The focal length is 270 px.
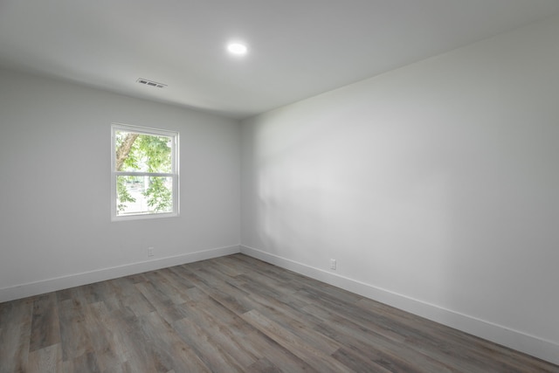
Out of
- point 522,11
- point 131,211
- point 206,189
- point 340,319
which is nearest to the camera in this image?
point 522,11

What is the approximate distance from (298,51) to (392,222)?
6.62 feet

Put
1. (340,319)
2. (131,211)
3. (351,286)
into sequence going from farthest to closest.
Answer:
(131,211), (351,286), (340,319)

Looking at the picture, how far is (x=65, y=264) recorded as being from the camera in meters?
3.32

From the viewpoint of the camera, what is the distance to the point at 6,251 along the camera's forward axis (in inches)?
117

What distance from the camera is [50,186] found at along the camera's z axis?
10.6ft

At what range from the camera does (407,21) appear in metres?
2.06

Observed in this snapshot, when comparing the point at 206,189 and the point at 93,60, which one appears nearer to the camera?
the point at 93,60

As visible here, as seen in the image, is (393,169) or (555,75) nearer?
(555,75)

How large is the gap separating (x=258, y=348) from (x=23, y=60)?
362cm

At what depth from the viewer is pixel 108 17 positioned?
2.02 meters

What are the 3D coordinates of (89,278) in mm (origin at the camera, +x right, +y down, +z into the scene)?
(-2479, 1197, 3473)

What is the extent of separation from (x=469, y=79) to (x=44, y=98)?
459 centimetres

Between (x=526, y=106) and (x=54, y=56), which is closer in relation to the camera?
(x=526, y=106)

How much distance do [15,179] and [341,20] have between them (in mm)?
3791

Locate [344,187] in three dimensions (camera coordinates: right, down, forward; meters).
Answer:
(0.82, 0.01, 3.36)

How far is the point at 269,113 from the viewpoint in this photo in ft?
14.9

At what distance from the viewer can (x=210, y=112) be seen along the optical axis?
4598mm

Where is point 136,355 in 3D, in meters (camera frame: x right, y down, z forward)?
(-1.10, 1.31, 2.05)

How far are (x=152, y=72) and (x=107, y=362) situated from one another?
279 cm

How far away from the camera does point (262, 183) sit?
15.3ft

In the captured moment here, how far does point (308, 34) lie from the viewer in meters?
2.25

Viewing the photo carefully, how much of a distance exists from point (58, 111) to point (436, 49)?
14.0ft
